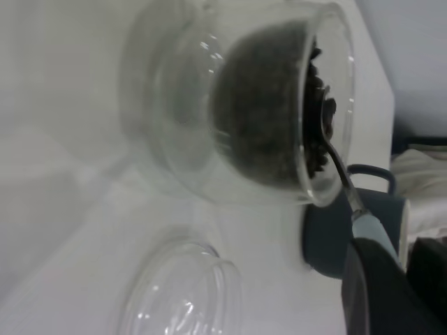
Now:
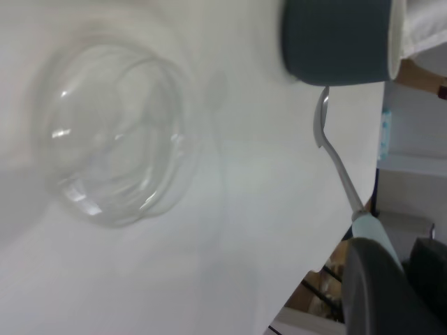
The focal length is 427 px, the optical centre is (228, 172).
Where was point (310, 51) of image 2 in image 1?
[329, 248]
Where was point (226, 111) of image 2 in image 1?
[252, 297]
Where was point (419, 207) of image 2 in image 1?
out of view
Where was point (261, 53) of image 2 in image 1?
[286, 244]
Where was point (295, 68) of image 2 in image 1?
[314, 260]
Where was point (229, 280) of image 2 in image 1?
out of view
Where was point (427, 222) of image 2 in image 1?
out of view
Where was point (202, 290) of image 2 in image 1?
out of view
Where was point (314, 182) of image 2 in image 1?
out of view
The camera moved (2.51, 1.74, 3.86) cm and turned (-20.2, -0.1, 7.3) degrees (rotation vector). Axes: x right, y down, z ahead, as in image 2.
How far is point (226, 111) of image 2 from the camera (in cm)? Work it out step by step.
Same point in image 1: (252, 297)
Lens distortion: small
With the camera's turn undone = (252, 297) rotated by (20.2, 0.1, -7.3) degrees = (258, 139)
Parallax in x = 258 − 226 = 32 px
Pixels from centre = 258 − 228 = 30 px
Depth = (focal length × move right − pixels from centre × move ahead) ÷ parallax = (427 × 2.51 − 30 × 3.86) ÷ 32 = (1071.77 − 115.8) ÷ 32 = 955.97 ÷ 32 = 29.9 cm
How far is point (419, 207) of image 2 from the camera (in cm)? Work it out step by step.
Same point in image 1: out of view, so can't triangulate
Depth ≈ 446.2 cm
